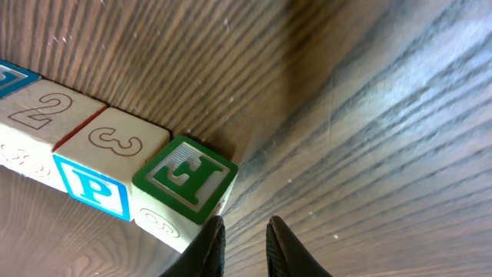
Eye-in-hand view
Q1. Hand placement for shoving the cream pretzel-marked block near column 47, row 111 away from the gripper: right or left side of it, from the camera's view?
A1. right

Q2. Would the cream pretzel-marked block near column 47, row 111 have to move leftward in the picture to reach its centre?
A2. no

